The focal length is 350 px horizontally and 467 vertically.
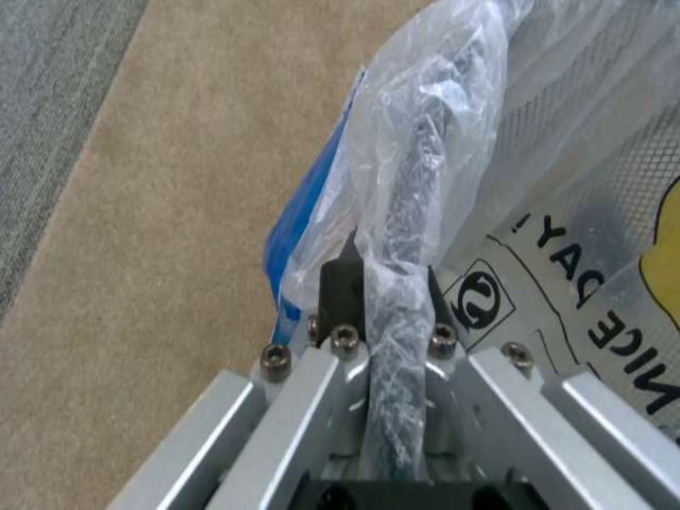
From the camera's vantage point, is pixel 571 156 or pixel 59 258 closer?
pixel 571 156

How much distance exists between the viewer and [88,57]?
50.5 cm

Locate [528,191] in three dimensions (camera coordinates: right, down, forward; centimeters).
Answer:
(11.3, -3.1, 21.1)

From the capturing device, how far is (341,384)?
0.293ft

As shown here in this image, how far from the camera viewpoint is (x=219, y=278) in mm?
415

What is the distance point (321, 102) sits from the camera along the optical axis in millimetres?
525

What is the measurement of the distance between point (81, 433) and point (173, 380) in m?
0.091

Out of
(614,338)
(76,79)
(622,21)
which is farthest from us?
(76,79)

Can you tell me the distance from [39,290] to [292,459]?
0.459 m

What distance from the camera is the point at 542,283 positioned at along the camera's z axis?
22.8 centimetres

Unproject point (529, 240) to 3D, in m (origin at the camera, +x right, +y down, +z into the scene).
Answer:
(0.123, -0.009, 0.227)

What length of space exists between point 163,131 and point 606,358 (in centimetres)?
51.4

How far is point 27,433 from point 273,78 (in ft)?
1.438

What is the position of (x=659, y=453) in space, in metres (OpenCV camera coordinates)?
(0.057, 0.027, 0.063)

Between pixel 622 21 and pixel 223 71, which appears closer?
pixel 622 21

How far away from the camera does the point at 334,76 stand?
0.546 m

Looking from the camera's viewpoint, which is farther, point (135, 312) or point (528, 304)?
point (135, 312)

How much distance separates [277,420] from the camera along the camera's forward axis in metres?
0.072

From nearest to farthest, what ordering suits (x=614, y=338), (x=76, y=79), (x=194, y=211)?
(x=614, y=338) → (x=194, y=211) → (x=76, y=79)

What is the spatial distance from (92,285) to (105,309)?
2.9cm

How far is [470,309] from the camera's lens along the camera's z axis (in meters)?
0.264

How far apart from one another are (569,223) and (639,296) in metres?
0.045

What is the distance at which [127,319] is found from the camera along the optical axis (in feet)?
1.264
